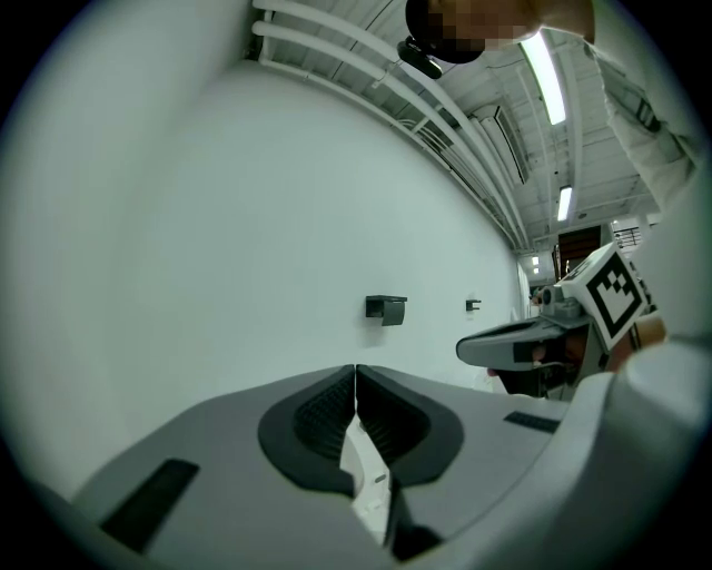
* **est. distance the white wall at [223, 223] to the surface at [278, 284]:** 303 millimetres
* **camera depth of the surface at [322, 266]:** 674 millimetres
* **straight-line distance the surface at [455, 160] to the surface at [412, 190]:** 1047 millimetres
